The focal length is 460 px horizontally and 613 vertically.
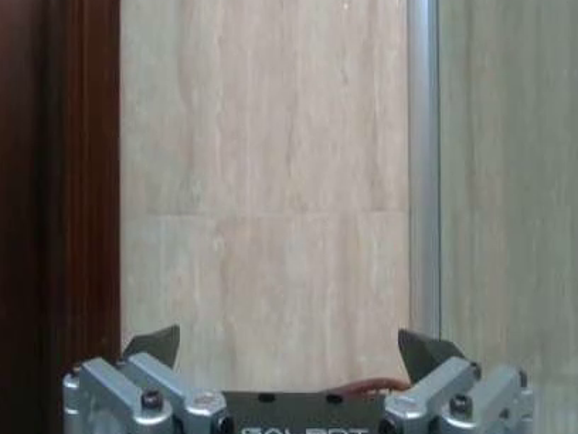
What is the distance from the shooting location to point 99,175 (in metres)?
0.525

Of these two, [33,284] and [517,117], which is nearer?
[33,284]

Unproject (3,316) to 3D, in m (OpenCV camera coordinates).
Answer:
(-0.366, 0.096, 0.578)

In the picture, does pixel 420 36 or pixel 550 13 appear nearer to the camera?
pixel 420 36

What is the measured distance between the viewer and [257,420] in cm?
13.7

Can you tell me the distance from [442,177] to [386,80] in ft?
0.589

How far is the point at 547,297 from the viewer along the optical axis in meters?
1.056

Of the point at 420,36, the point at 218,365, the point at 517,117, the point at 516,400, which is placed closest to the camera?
the point at 516,400

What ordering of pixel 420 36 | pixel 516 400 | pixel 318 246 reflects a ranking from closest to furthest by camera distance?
pixel 516 400 → pixel 318 246 → pixel 420 36

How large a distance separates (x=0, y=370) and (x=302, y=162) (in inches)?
18.00

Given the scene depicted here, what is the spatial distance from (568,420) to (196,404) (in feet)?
3.963

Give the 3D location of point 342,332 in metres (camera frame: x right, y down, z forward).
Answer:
(0.083, 0.134, 0.735)

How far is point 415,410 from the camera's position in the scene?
13.2 centimetres

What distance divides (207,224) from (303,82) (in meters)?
0.222

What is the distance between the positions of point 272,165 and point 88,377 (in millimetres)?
524

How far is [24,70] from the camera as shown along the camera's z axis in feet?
1.919

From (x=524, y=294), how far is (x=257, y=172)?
67.5cm

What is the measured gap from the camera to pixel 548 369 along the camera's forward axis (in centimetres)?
105.7

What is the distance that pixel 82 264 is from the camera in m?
0.520

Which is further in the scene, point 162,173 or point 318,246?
point 318,246

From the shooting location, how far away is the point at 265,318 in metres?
0.663

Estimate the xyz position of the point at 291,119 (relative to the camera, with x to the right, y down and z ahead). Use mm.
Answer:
(3, -110, 685)

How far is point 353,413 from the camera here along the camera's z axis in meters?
0.140
